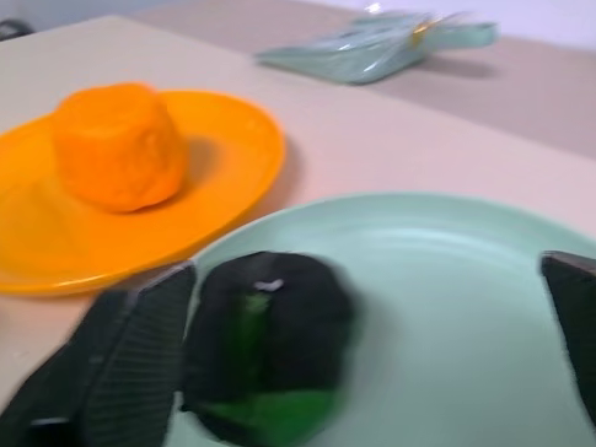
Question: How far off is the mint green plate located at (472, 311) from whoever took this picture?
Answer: 174mm

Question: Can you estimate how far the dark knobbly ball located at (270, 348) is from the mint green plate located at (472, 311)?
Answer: 80mm

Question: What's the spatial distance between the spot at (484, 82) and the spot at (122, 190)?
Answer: 262mm

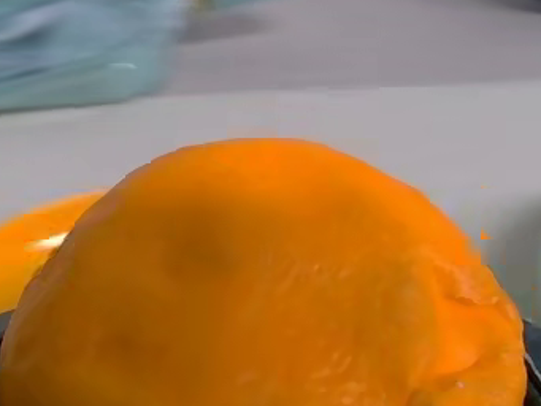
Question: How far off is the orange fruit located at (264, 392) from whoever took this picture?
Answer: 58mm

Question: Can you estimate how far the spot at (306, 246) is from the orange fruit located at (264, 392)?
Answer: 16mm

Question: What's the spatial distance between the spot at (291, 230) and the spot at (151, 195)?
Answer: 16mm

